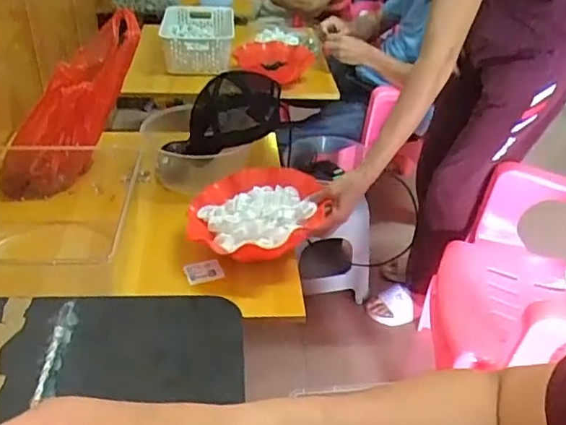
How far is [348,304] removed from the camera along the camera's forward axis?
1538 mm

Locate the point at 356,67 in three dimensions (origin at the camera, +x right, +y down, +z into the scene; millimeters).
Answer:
(251, -497, 1904)

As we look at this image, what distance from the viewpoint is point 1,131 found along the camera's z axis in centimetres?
127.9

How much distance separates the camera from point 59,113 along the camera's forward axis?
109.8cm

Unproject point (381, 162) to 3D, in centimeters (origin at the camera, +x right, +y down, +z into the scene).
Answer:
(15.4, -7.8, 87.1)

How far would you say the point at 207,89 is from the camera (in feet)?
3.95

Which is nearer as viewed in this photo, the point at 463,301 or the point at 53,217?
the point at 53,217

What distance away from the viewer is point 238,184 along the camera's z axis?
3.378 feet

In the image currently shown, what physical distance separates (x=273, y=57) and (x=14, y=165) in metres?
1.08

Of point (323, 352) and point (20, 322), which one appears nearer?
point (20, 322)

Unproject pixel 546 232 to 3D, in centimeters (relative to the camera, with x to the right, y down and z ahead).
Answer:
(58.5, 4.4, 124.5)

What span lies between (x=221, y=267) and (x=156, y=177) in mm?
368

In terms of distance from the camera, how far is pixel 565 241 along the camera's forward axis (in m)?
1.24

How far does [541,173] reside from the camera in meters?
1.21

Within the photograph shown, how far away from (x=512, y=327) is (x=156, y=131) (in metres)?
0.95

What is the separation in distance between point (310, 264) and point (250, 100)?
539 millimetres

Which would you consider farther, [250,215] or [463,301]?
[463,301]

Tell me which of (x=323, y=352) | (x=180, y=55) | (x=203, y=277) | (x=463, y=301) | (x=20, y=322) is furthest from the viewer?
(x=180, y=55)

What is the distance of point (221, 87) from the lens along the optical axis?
119.4 centimetres

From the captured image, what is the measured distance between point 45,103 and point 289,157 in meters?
0.77

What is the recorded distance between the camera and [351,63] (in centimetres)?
191.2

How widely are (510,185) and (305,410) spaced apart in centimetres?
109.0

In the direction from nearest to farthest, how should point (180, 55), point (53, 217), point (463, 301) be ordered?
point (53, 217) → point (463, 301) → point (180, 55)
